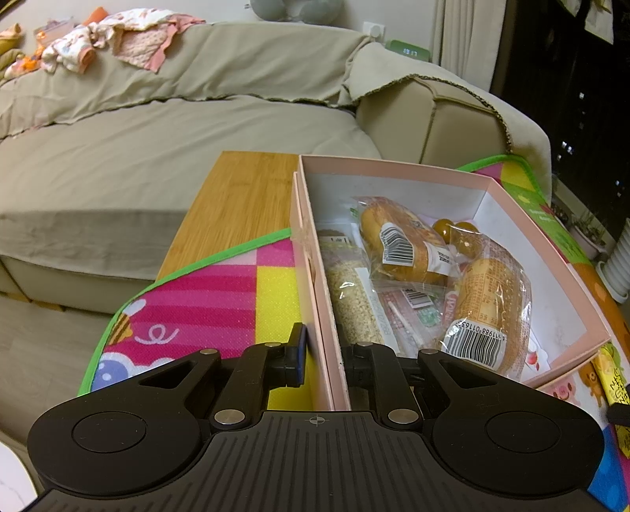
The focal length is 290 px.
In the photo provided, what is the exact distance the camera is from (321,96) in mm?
847

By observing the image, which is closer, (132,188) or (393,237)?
(393,237)

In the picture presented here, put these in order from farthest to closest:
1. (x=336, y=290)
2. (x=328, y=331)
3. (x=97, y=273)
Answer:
(x=97, y=273) > (x=336, y=290) > (x=328, y=331)

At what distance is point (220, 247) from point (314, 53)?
0.834m

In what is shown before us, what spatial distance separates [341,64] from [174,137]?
0.576 m

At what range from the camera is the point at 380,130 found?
0.586 meters

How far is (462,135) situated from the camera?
1.231 feet

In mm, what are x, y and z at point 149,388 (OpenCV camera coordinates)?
(-45, 34, 64)

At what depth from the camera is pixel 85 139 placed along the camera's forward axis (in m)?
0.552

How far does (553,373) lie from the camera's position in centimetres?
11.1

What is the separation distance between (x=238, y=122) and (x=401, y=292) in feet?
2.008

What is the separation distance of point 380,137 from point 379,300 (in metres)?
0.513

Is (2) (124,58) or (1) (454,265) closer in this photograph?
(1) (454,265)

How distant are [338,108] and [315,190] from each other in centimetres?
73.2

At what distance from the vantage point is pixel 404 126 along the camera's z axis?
46.7cm

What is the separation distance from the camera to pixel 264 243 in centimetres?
24.1

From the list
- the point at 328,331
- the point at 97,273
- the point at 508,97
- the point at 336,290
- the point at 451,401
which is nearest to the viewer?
the point at 451,401

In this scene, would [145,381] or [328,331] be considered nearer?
[145,381]

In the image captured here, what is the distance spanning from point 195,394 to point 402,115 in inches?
20.80

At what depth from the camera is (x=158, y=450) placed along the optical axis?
4.4cm

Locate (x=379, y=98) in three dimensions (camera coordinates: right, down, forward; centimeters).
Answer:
(14.0, -35.5, 57.5)

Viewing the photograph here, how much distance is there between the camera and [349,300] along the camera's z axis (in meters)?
0.170

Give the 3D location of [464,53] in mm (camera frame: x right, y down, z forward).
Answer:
(423, -588, 612)
